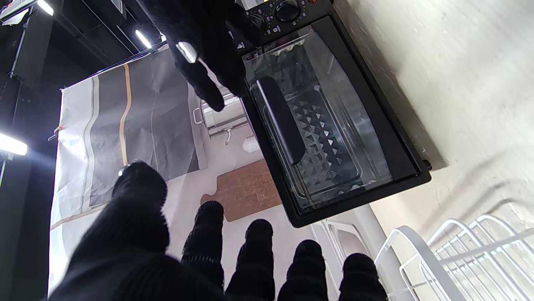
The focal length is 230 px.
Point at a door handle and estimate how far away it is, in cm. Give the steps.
Position in the image: (281, 119)
Opposite edges: (265, 76), (299, 160)
Size in pixels = sqrt((299 - 265)^2 + (160 - 76)^2) = 91 px
Physical size ≈ 12.8 cm
Depth = focal length * physical size / size in pixels = 230 * 12.8 / 91 = 32.4 cm
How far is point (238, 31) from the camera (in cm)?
22.8
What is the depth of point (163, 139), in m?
0.832
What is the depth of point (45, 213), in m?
2.221
